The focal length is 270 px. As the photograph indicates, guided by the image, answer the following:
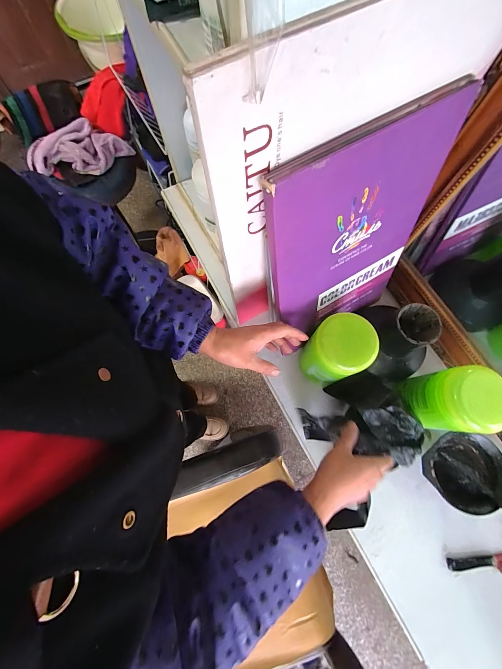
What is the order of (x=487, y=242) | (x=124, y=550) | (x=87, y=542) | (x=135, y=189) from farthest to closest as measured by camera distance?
(x=135, y=189)
(x=487, y=242)
(x=124, y=550)
(x=87, y=542)

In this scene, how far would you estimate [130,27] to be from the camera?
1.306 feet

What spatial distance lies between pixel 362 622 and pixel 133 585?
51.80 inches

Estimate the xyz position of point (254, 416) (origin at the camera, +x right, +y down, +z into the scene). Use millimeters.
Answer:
(18, 374, 1231)

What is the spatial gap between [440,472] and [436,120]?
53.8 centimetres

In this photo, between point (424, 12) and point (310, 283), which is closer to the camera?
point (424, 12)

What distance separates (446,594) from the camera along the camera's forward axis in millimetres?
445

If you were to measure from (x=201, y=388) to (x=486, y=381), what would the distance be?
102.9 cm

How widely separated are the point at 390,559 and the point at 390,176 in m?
0.58

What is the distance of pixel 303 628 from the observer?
65.8 cm

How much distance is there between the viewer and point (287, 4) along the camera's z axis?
15.9 centimetres

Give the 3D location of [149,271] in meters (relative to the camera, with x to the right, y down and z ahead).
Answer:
(-0.120, -0.075, 0.321)

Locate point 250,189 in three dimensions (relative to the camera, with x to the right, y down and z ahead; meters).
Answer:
(-0.001, -0.138, 0.257)

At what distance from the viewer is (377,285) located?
0.52 m

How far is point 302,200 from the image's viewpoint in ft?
0.87

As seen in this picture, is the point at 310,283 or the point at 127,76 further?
the point at 127,76

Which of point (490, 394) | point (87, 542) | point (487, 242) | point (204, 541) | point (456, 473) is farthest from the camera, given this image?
point (487, 242)

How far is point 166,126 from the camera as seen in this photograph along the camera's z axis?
0.56 metres

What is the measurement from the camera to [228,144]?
20.7 cm

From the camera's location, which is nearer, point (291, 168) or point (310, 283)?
point (291, 168)

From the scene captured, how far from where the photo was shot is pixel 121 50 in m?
0.79

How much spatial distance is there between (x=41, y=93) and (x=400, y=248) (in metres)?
1.15

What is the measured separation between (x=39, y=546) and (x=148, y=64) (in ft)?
2.11
